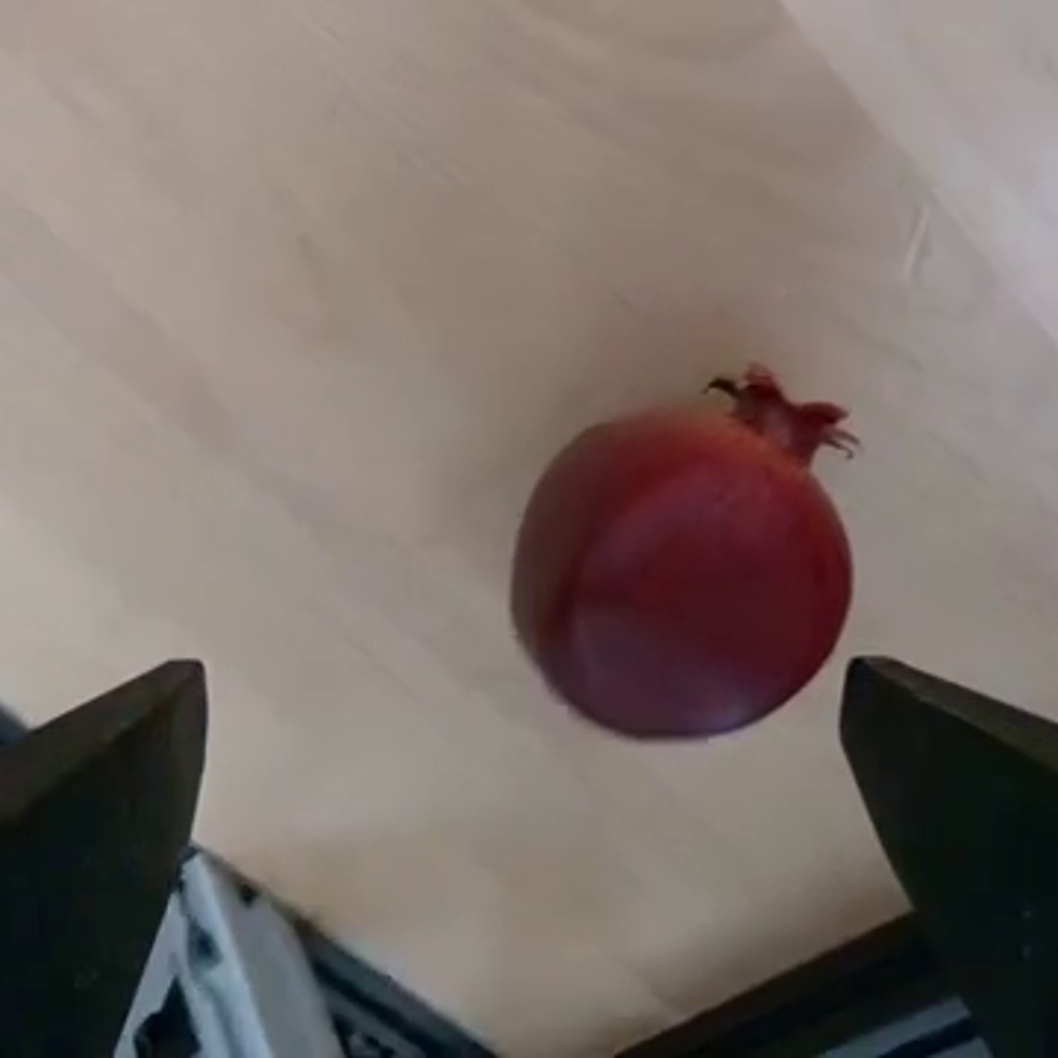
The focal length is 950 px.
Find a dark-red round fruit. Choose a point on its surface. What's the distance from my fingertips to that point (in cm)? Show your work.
Where the fingertips would meet: pixel (524, 696), depth ≈ 10.9 cm
Dark-red round fruit: pixel (683, 574), depth ≈ 12.0 cm
Ahead = object depth - fingertip depth = 12.0 - 10.9 = 1.1 cm
Right of the fingertips ≈ 2.1 cm
Down from the fingertips ≈ -1.3 cm
Total distance = √(ahead² + right² + down²) = √(1.1² + 2.1² + (-1.3)²) = 2.7 cm
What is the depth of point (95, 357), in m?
0.16
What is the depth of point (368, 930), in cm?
21.5
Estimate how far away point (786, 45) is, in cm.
12.1
